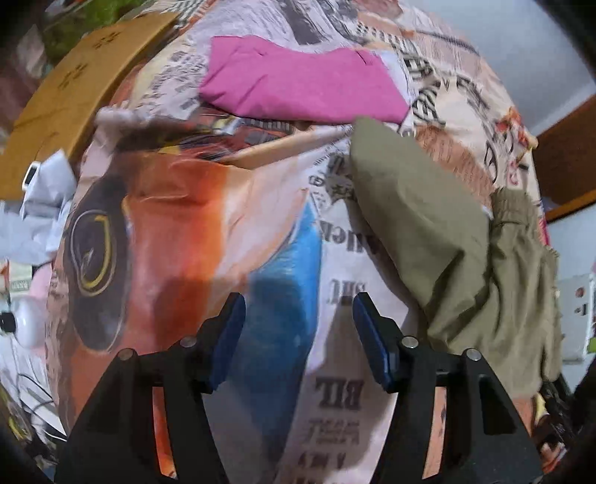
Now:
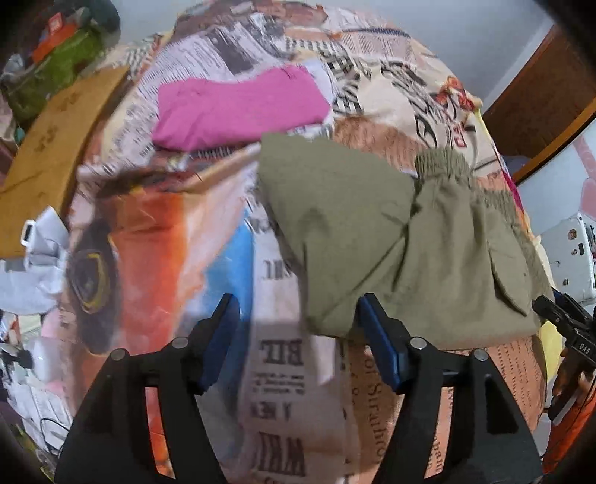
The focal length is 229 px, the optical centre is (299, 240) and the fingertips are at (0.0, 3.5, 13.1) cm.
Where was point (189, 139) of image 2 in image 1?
[244, 102]
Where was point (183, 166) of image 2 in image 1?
[232, 132]
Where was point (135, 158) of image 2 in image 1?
[174, 109]
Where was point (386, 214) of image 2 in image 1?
[471, 252]
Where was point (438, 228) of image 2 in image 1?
[514, 281]
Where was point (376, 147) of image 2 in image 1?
[449, 166]
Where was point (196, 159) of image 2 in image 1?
[250, 127]
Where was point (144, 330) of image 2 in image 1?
[158, 330]
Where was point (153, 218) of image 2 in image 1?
[184, 187]
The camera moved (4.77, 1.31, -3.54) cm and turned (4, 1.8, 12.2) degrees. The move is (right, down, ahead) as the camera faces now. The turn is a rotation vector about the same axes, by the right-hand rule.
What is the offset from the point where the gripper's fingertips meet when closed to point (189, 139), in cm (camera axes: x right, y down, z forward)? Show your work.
In image 1: (244, 102)
Lens distortion: too large to triangulate
Depth ≈ 24.6 cm
Right of the camera ≈ -14.0 cm
Down from the camera ≈ -12.9 cm
From the fingertips = (right, down, depth) − fingertips = (-14.0, -12.9, 24.6) − (0.0, 3.5, 13.1) = (-14.0, -16.4, 11.5) cm
Would the fingertips close on that exact spot? no
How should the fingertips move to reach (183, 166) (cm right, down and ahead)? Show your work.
In image 1: (232, 132)
Lens distortion: too large to triangulate
Depth ≈ 23.9 cm
Right of the camera ≈ -14.0 cm
Down from the camera ≈ -8.8 cm
From the fingertips = (right, down, depth) − fingertips = (-14.0, -8.8, 23.9) − (0.0, 3.5, 13.1) = (-14.0, -12.3, 10.8) cm
Would the fingertips close on that exact spot? no
